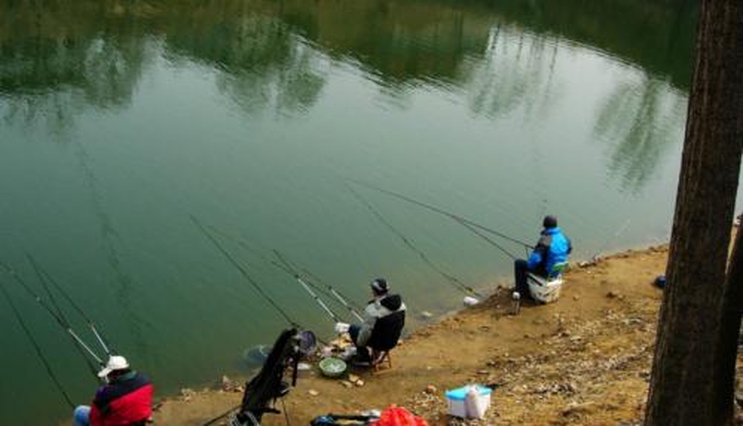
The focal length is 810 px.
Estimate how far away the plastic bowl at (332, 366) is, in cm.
944.5
